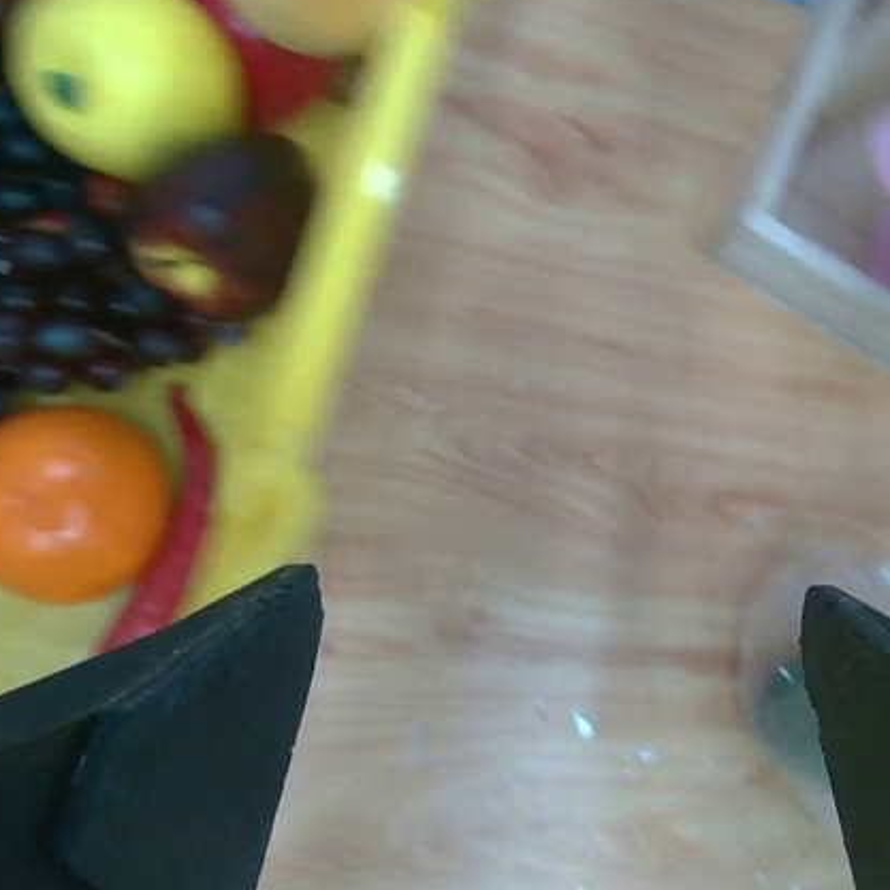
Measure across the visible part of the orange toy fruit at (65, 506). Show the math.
Real size ~ 8.3 cm
Edge pixels: (65, 408), (65, 602)
Apparent size = 602 - 408 = 194 px
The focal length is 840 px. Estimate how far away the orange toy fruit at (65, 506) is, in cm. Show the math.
Distance = focal length * real size / apparent size = 840 * 8.3 / 194 = 35.9 cm
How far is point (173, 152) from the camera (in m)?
0.334
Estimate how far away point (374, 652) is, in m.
0.430
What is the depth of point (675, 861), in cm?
46.4
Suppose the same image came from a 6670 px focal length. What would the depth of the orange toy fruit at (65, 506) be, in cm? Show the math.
Distance = focal length * real size / apparent size = 6670 * 8.3 / 194 = 285.4 cm
